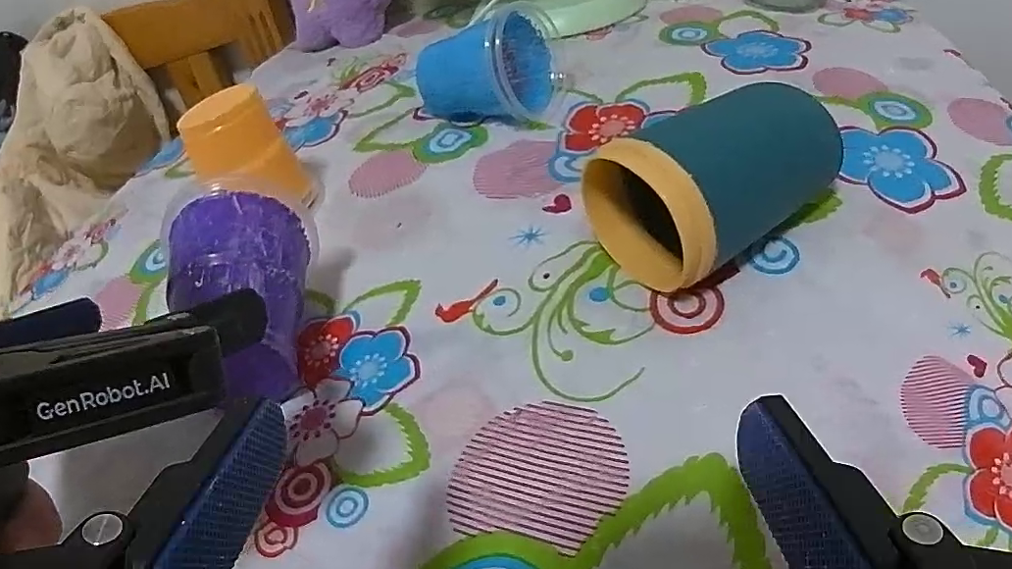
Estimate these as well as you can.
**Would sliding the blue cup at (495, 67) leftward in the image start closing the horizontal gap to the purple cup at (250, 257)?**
yes

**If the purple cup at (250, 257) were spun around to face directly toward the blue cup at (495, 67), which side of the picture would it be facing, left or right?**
right

